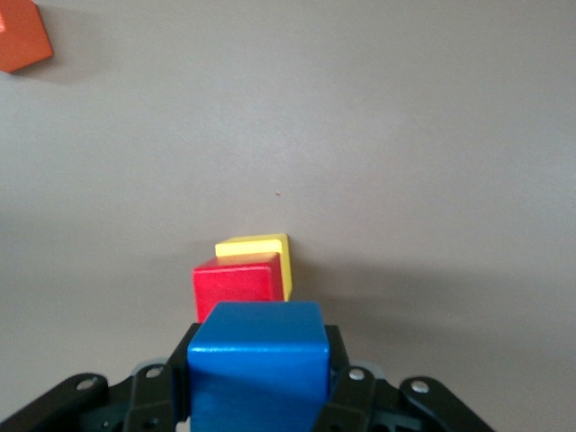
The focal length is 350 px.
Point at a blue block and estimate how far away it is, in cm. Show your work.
Pixel: (258, 355)
Edges: (189, 366), (328, 366)
Apparent span = 328 - 189 = 139 px
Actual span ≈ 5.1 cm
Depth = focal length * actual span / apparent span = 350 * 5.1 / 139 = 12.8 cm
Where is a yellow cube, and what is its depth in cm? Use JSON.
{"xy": [268, 242], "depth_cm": 25.4}
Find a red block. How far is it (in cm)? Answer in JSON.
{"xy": [250, 276], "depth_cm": 20.5}
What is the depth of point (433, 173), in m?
0.288
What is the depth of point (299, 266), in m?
0.303
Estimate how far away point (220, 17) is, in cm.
29.8
